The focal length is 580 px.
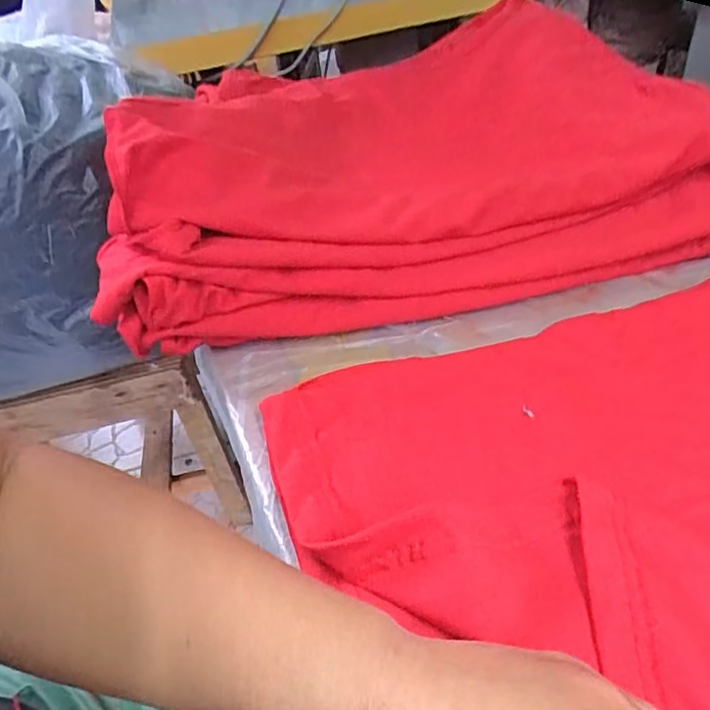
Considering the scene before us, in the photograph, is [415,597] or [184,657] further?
[415,597]

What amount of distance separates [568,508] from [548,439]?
1.99 inches

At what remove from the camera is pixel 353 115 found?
21.10 inches

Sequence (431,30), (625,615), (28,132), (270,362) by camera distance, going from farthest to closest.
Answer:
(431,30), (28,132), (270,362), (625,615)

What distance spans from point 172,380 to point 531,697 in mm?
635

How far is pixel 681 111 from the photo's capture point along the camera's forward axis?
44.7cm

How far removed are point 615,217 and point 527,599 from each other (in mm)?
312

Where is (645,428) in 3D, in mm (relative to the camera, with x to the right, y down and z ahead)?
(175, 44, 342)

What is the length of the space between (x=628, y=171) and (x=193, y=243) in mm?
330

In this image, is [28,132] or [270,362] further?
[28,132]

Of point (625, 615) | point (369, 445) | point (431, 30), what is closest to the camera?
point (625, 615)

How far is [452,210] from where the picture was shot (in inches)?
18.10

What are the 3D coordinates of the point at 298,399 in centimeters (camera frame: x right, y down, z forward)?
(-3.5, 2.9, 36.7)

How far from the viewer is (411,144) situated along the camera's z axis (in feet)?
1.637

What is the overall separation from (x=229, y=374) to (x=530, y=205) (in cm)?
26.2

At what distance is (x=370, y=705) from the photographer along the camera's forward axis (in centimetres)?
18.5

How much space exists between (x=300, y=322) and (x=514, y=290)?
0.535ft

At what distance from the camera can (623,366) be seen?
0.380m

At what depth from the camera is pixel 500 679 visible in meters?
0.189

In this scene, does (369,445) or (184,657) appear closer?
(184,657)

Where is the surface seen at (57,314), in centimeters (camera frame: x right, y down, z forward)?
(-31.8, -4.2, 63.3)

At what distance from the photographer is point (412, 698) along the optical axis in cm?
18.6

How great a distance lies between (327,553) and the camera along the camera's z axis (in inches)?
10.55
